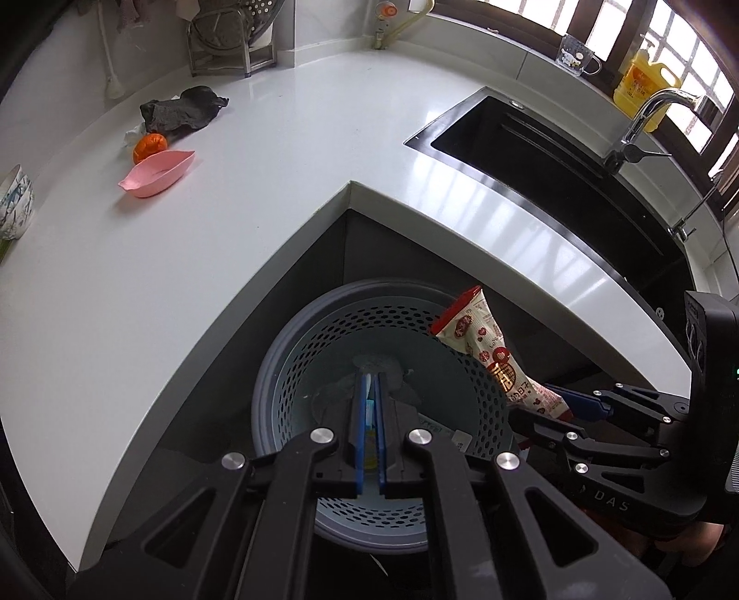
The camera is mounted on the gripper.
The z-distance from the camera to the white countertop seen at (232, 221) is 20.7 centimetres.
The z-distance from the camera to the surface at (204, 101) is 27.4 centimetres.
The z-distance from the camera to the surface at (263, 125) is 27.7 centimetres.
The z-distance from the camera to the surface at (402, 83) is 38.3 centimetres.
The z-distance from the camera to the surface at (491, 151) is 53.6 centimetres.
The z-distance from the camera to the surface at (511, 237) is 23.6 centimetres.
